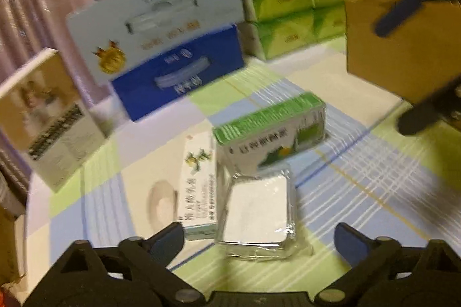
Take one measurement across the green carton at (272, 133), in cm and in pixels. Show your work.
Physical span: about 5.8 cm
Opposite edges: (262, 108), (283, 158)
Apparent span = sqrt((283 - 262)^2 + (158 - 108)^2) = 54 px
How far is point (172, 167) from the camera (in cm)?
29.5
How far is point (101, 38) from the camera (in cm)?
26.4
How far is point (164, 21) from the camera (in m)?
0.307
